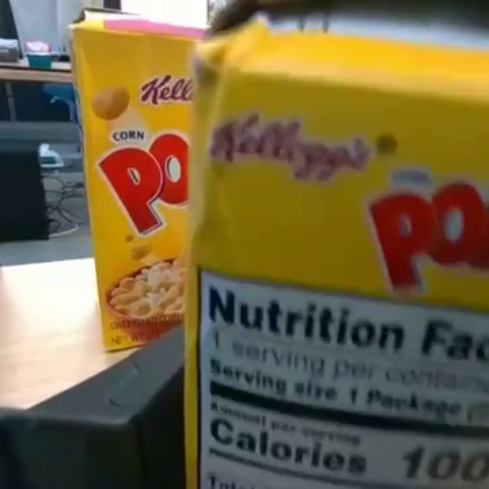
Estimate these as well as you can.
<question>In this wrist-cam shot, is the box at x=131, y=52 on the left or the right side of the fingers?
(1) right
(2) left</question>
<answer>(2) left</answer>
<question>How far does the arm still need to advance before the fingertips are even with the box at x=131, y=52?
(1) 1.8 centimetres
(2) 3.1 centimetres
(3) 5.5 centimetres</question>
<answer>(3) 5.5 centimetres</answer>
